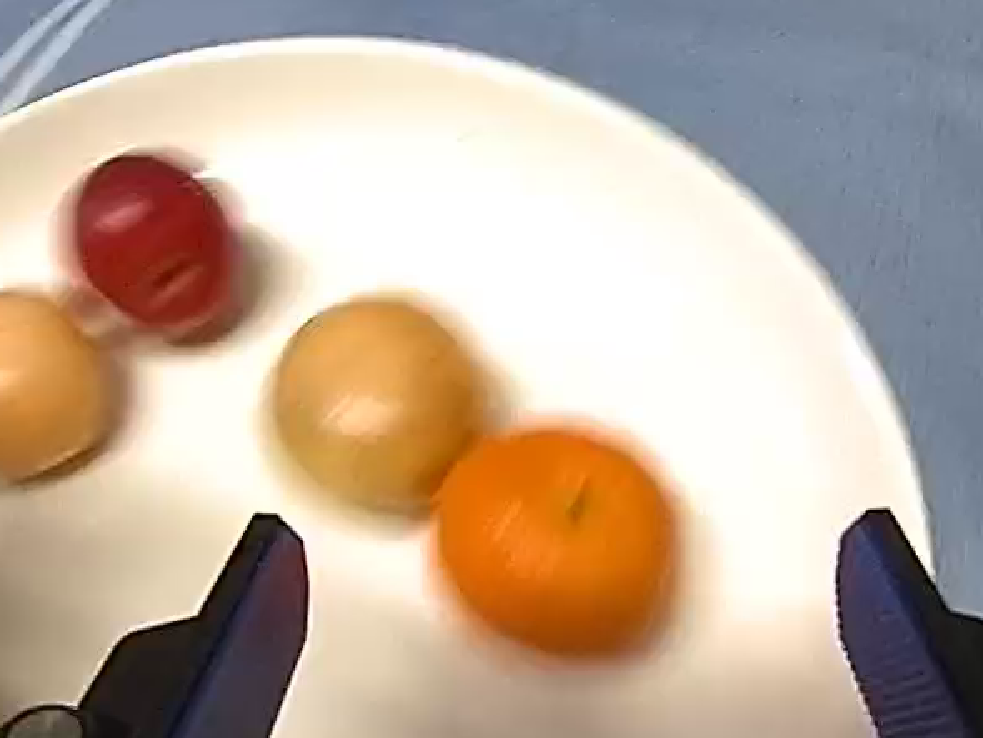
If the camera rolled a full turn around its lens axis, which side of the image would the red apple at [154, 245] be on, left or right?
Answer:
left
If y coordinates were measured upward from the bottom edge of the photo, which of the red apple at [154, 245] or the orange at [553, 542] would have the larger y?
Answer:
the red apple
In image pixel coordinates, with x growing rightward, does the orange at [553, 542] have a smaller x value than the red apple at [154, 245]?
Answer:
no
